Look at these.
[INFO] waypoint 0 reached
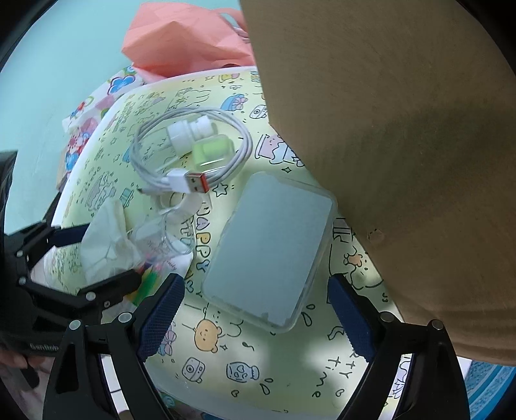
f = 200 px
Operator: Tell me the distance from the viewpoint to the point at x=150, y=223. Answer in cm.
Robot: 15.4 centimetres
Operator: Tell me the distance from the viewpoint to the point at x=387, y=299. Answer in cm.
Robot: 11.5 centimetres
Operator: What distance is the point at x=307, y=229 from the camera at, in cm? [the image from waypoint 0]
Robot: 11.6 centimetres
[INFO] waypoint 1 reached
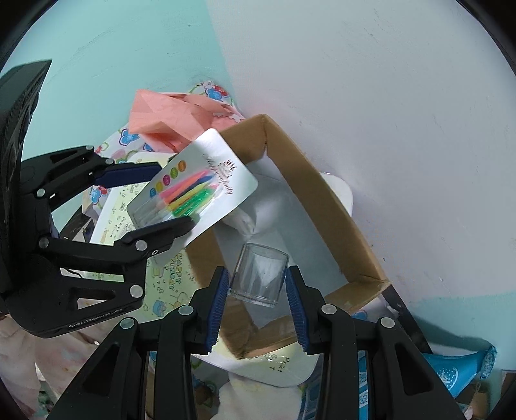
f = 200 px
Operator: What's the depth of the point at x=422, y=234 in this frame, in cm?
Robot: 22.1 centimetres
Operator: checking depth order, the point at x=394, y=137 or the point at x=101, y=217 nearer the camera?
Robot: The point at x=394, y=137
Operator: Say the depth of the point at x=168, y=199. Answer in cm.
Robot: 16.4 centimetres
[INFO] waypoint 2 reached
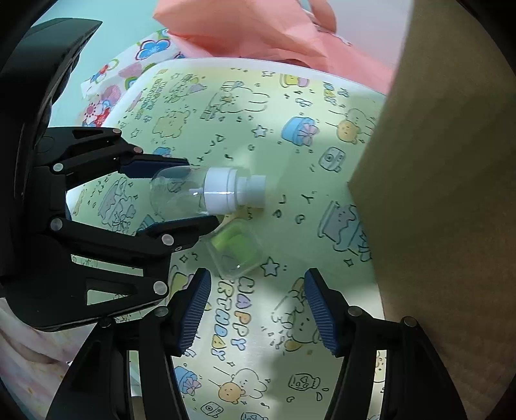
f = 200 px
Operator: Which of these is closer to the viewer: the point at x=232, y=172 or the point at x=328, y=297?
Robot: The point at x=328, y=297
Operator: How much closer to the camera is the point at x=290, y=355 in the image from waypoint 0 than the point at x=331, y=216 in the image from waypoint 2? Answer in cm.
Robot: 2.9 centimetres
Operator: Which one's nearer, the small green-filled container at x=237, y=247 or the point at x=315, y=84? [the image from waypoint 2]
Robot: The small green-filled container at x=237, y=247
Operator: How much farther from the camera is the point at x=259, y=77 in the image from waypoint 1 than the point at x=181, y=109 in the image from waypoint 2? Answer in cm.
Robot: 19.3 centimetres
